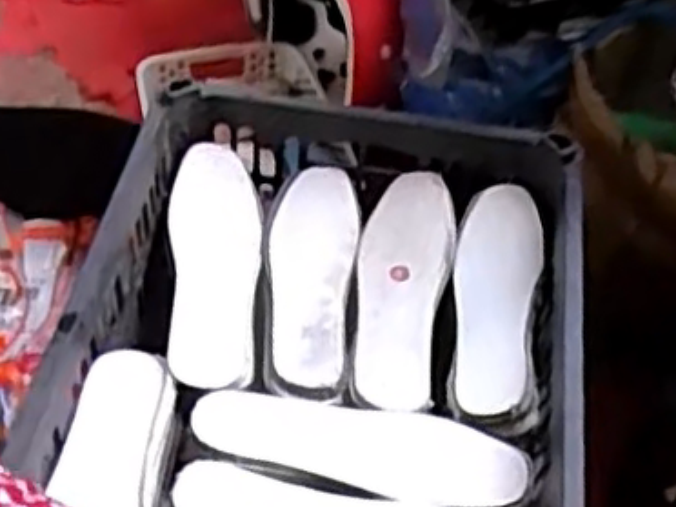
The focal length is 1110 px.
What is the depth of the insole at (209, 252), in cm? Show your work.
Edges: (214, 143), (214, 390)
Real span: about 18.7 cm
Span in the image = 390 - 143 = 247 px
Distance = focal length * real span / span in the image = 1110 * 18.7 / 247 = 84.0 cm
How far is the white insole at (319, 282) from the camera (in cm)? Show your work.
Edges: (321, 166), (295, 395)
Real span: about 17.5 cm
Span in the image = sqrt((321 - 295)^2 + (395 - 166)^2) = 230 px
Distance = focal length * real span / span in the image = 1110 * 17.5 / 230 = 84.5 cm
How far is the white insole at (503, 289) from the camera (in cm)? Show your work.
Edges: (506, 183), (487, 424)
Real span: about 17.9 cm
Span in the image = sqrt((506 - 487)^2 + (424 - 183)^2) = 242 px
Distance = focal length * real span / span in the image = 1110 * 17.9 / 242 = 82.1 cm
